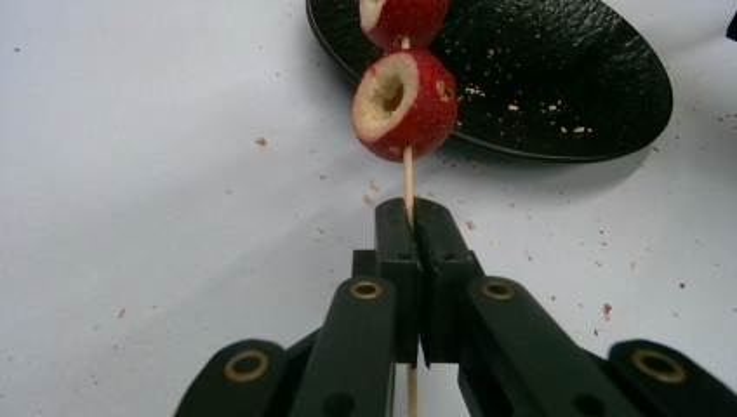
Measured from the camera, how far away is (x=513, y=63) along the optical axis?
0.722 feet

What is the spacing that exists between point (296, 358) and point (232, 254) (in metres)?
0.080

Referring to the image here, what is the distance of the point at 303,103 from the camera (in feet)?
0.601

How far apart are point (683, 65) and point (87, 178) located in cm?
37.5

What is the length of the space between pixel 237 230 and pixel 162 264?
0.027 m

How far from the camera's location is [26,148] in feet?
0.475

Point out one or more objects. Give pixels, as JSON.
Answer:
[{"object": "skewer", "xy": [409, 178]}]

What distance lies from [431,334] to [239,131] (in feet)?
0.423

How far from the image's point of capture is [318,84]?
19.4 cm

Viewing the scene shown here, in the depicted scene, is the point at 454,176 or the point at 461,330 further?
the point at 454,176

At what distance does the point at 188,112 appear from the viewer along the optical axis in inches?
6.62

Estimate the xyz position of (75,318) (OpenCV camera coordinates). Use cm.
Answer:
(-8.9, 3.3, 11.4)

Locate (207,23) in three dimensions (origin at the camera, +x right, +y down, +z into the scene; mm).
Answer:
(-89, -103, 208)

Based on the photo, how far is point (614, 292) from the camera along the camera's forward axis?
151 mm

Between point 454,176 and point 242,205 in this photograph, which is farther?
point 454,176

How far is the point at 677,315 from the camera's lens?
5.87 inches

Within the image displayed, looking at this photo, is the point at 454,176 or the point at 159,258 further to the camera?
the point at 454,176

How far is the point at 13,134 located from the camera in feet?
0.482
